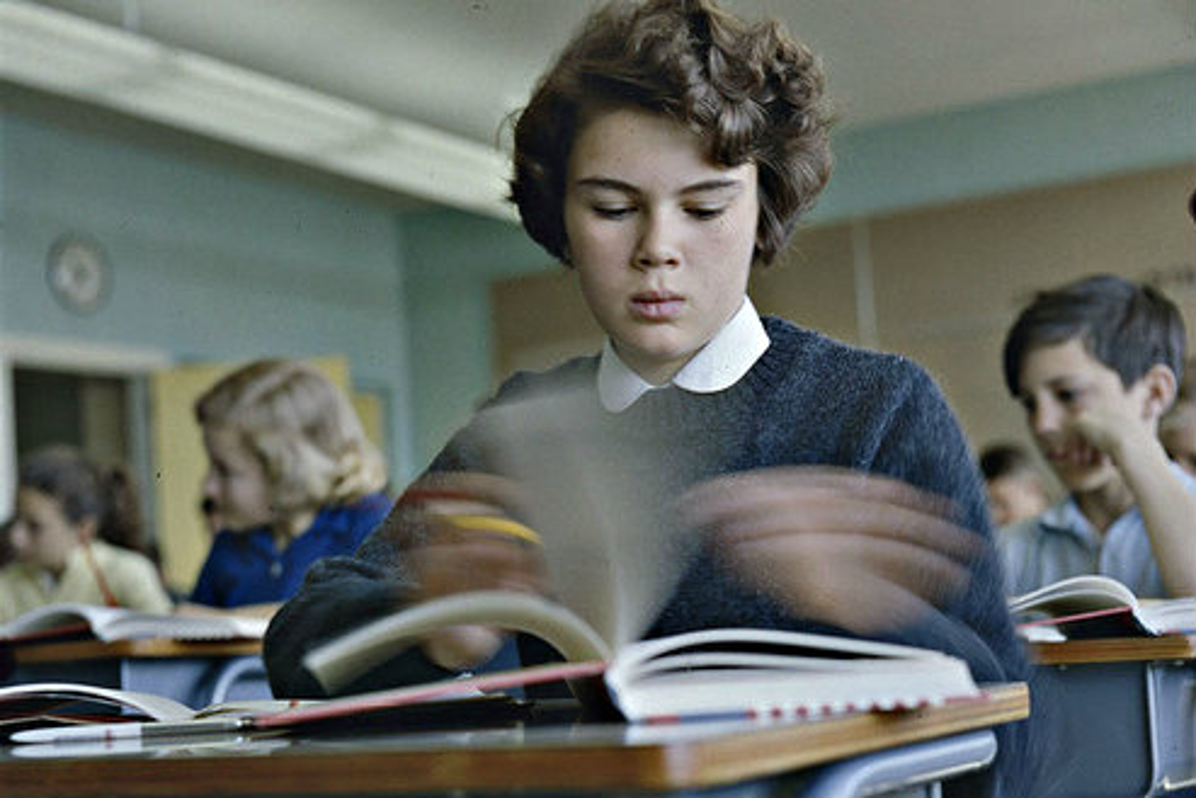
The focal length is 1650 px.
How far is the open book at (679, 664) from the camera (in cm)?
69.7
